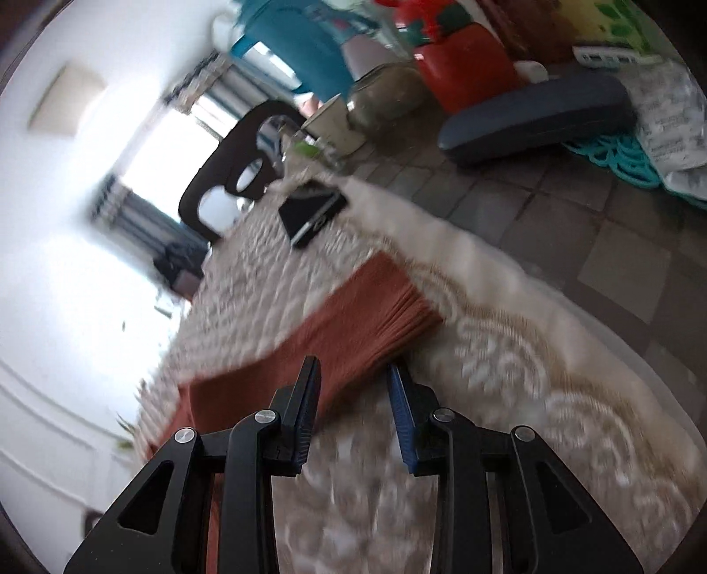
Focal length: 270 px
Input: Please tell me the depth of point (x=260, y=300) as seen from the camera.
Output: From the lens, point (x=260, y=300) is about 27.6 centimeters away.
Input: Say whether point (x=198, y=438) is located less than 5 centimeters from the camera that shot this.
Output: no
Input: How far from point (x=407, y=125) is point (x=260, y=300)?
Output: Point (x=260, y=300) and point (x=407, y=125) sit about 24.5 centimeters from each other.
Input: Determine the distance from point (x=324, y=140) to point (x=227, y=92).
Output: distance from point (x=324, y=140) to point (x=227, y=92) is roughly 423.4 centimeters
Input: is the camera less than 100 centimeters away from point (x=227, y=92)
Output: no
Input: Let me know the depth of point (x=173, y=100).
Output: Looking through the camera, point (x=173, y=100) is about 257.0 centimeters away.
